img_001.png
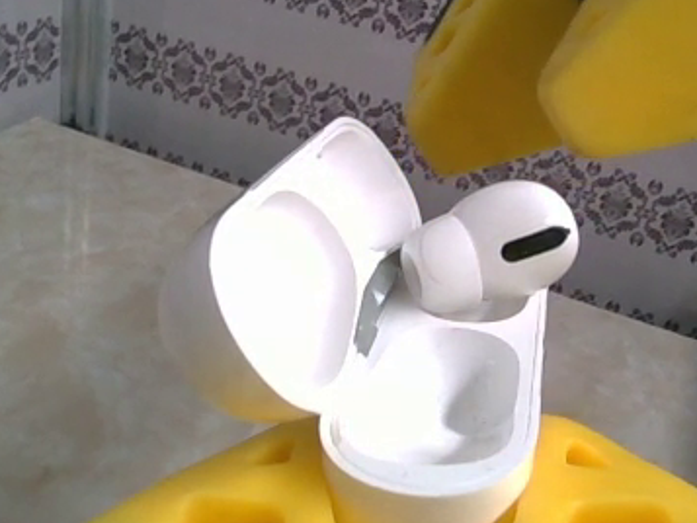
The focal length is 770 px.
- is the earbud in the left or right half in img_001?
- Right
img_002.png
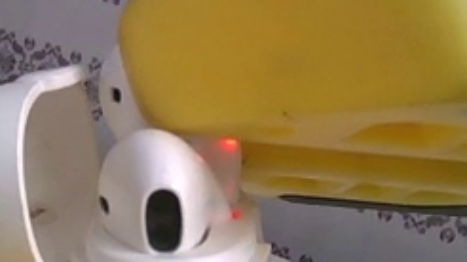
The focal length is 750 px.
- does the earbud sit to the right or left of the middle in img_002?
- Left
